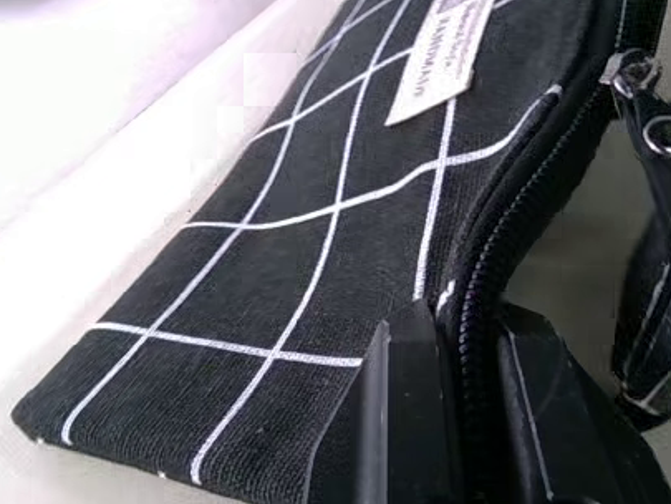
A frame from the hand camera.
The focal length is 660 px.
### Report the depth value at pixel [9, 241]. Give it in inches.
Approx. 8.4 inches

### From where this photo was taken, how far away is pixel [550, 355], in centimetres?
Approx. 7.4 centimetres

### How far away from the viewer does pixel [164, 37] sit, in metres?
Approx. 0.314 metres

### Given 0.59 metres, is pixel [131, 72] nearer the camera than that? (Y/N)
Y

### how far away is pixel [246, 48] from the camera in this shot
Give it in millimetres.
Approx. 283 millimetres

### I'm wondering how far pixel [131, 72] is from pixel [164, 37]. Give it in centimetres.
Approx. 3.0 centimetres

